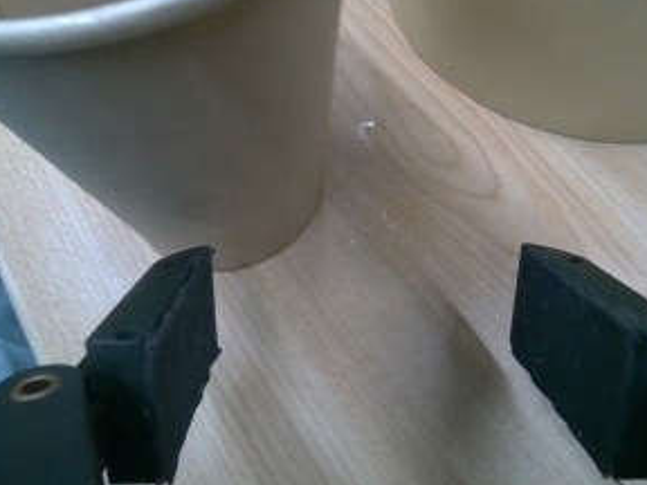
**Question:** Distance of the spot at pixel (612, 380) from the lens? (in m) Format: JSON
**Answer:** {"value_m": 0.067}

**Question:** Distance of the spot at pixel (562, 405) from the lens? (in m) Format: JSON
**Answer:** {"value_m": 0.078}

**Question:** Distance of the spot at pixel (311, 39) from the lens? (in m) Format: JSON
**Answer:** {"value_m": 0.070}

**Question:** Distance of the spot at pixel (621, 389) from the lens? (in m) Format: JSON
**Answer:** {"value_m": 0.065}

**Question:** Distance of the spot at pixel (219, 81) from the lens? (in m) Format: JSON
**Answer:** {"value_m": 0.062}

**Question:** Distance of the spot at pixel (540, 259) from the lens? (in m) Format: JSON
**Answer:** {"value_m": 0.084}

